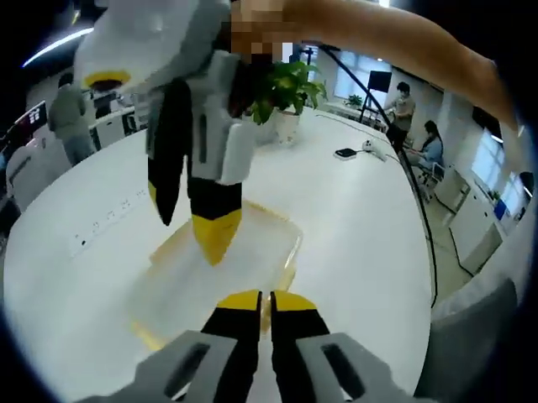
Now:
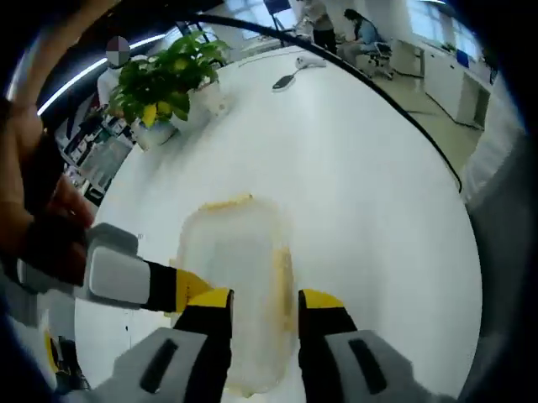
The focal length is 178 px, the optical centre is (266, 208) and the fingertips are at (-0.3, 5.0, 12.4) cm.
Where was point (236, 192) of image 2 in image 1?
[277, 209]
